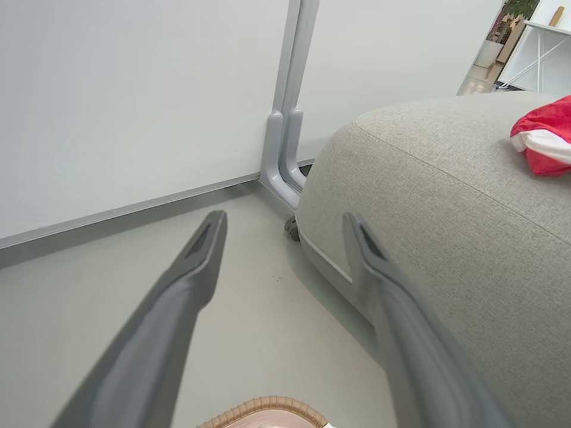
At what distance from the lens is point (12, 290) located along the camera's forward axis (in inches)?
17.86

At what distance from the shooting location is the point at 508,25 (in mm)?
3687

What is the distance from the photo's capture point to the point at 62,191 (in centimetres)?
45.5

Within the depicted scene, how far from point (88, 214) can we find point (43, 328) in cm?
19.4

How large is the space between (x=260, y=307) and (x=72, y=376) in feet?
0.965

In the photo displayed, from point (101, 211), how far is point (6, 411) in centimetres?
31.3

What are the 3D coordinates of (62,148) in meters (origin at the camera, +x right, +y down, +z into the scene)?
(-0.337, -0.099, 0.418)

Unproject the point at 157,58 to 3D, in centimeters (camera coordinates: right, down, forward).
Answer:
(-19.8, -24.2, 43.2)

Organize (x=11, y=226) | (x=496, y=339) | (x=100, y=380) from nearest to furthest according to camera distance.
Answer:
(x=100, y=380)
(x=496, y=339)
(x=11, y=226)

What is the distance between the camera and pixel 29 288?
46.3 centimetres

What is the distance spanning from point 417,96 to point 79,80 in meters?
1.036

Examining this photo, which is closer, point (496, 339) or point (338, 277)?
point (496, 339)

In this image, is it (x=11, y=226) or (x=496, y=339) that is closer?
(x=496, y=339)

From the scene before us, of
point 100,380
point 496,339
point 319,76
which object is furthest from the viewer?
point 319,76

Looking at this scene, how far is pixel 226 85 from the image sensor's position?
21.16 inches

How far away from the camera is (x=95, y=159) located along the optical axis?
45.9 cm

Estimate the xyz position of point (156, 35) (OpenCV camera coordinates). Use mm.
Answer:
(-191, -267, 413)

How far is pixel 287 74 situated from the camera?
24.43 inches

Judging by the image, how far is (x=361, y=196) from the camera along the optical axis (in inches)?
16.24

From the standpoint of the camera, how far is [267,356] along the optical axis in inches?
18.40

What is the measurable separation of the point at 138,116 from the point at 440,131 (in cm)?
46.4

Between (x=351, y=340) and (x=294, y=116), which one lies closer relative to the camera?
(x=351, y=340)

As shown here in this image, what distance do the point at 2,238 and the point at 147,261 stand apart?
0.228 meters
